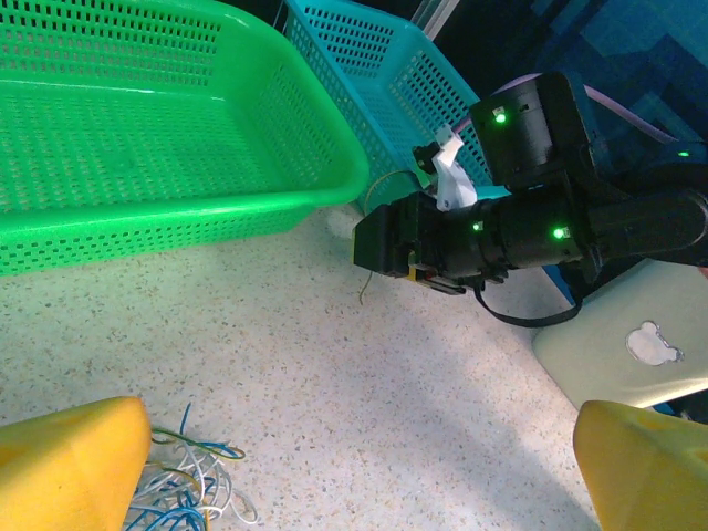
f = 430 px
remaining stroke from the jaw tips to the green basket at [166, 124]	381 mm
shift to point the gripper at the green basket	Left by 199 mm / up by 2 mm
